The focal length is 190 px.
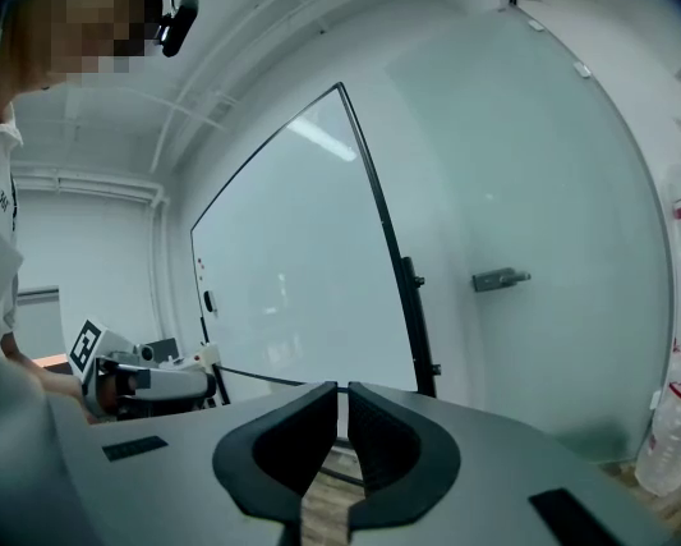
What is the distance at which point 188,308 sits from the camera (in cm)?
193.8

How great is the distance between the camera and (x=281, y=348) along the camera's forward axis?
64.0cm

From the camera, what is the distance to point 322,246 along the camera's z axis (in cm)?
52.8

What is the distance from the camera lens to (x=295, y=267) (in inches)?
22.98

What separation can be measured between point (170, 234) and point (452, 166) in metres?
2.99

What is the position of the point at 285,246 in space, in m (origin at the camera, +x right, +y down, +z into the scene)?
(-0.175, -0.086, 0.604)

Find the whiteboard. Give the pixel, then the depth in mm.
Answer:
(295,278), 585 mm

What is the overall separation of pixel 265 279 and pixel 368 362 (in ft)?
1.47

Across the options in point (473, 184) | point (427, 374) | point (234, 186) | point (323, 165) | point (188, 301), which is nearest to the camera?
point (427, 374)

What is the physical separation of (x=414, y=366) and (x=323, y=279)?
0.32 meters

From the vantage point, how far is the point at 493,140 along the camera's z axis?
22.00 inches

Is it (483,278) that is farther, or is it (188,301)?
(188,301)

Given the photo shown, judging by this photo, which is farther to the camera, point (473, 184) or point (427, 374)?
point (473, 184)

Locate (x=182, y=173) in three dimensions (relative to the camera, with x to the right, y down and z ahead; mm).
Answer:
(-2350, -1509, 2260)

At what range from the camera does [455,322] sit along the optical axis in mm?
760

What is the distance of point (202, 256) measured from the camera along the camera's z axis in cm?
98.2

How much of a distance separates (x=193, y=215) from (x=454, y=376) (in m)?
2.79

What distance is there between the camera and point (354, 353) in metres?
0.48
